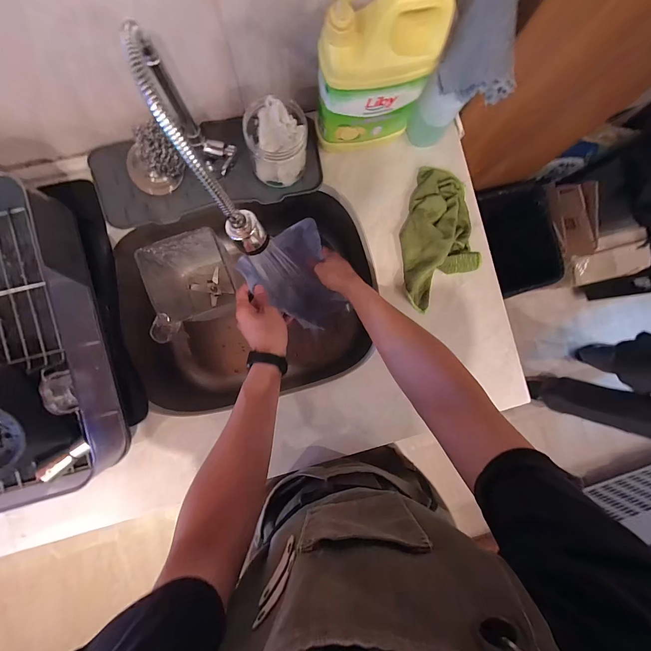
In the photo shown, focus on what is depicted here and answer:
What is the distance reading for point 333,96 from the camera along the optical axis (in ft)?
1.327

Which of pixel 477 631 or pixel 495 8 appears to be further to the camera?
pixel 495 8

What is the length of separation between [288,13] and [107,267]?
45.6 cm

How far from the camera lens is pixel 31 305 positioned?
460 mm

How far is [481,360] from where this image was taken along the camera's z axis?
21.62 inches

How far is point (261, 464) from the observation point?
1.296 ft

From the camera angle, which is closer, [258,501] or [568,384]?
[258,501]

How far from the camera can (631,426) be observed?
47.52 inches

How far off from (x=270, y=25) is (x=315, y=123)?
134 mm

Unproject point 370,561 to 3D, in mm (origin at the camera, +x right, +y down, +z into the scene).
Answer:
(36, 186, 241)

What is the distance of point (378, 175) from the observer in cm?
54.6

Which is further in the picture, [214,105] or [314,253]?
[314,253]

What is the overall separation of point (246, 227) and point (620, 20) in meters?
0.605

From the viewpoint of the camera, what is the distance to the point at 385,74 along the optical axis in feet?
1.229

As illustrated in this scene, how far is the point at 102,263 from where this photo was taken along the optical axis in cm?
51.1

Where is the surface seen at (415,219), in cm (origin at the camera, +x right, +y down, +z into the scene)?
(15.7, -18.5, 53.5)

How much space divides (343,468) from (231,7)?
25.05 inches

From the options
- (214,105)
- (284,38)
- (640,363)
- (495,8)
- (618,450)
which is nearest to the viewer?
(495,8)

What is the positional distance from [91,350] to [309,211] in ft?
1.534

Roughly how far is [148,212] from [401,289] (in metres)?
0.447

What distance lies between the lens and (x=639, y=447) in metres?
1.230

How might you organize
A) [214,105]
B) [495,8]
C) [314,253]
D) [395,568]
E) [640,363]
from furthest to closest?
[640,363], [314,253], [214,105], [495,8], [395,568]

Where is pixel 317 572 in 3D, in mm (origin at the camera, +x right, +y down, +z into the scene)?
(-6, 181, 224)
